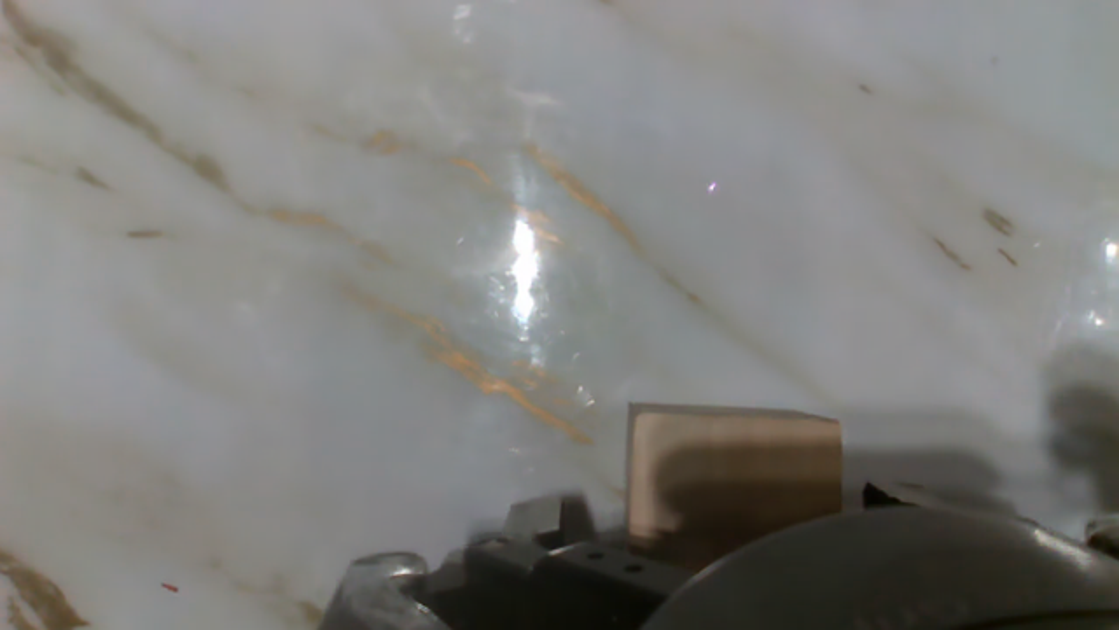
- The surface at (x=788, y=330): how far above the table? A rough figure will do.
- Its height is 0 centimetres.
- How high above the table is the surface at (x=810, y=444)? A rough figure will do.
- Its height is 6 centimetres.
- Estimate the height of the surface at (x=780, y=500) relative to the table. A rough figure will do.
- It's 6 centimetres up.
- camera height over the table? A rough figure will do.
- It's 24 centimetres up.
